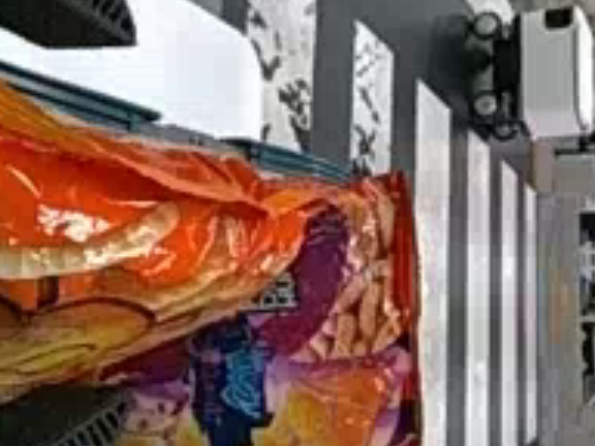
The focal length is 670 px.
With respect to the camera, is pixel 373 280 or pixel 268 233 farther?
pixel 373 280

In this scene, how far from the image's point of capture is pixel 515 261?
5229 mm

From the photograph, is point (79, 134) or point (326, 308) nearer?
point (79, 134)

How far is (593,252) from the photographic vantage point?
8.286 meters

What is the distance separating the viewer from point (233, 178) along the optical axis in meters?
0.219

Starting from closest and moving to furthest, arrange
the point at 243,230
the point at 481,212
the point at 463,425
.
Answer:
the point at 243,230 → the point at 463,425 → the point at 481,212

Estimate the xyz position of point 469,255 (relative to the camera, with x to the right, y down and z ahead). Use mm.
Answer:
(1049, 198, 4000)

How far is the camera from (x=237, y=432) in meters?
0.351

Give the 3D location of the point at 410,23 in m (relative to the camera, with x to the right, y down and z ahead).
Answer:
(0.550, -0.966, 3.194)

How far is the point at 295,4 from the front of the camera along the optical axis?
87.65 inches

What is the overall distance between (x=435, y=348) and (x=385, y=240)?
3175 millimetres

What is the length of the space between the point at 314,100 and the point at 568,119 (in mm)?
2260

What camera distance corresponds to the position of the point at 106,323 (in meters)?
0.203

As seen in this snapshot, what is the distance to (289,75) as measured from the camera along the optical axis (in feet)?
7.127

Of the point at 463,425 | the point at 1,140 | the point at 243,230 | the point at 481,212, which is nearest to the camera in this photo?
the point at 1,140

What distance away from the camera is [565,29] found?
3873mm

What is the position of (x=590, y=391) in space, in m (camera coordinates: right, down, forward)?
(3.937, 2.279, 8.650)

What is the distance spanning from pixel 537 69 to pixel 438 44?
0.756 m

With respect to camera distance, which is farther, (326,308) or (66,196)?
(326,308)

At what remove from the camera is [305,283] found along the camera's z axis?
1.141ft

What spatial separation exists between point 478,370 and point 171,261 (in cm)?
418.9

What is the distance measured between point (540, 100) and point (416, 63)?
105.9 cm

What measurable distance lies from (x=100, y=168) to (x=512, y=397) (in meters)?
5.303
